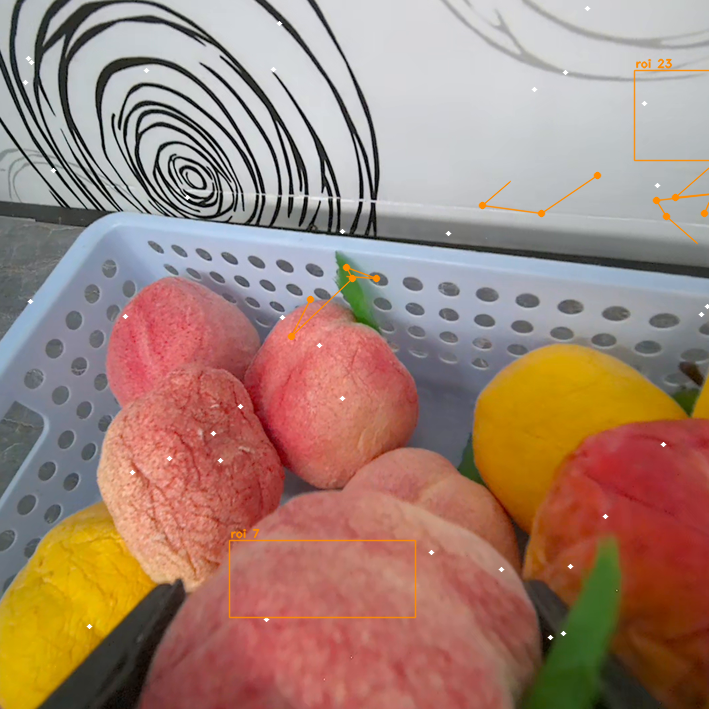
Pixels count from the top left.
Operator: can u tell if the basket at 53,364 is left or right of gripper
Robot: Left.
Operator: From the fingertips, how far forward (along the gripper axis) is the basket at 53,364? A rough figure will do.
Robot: 4in.
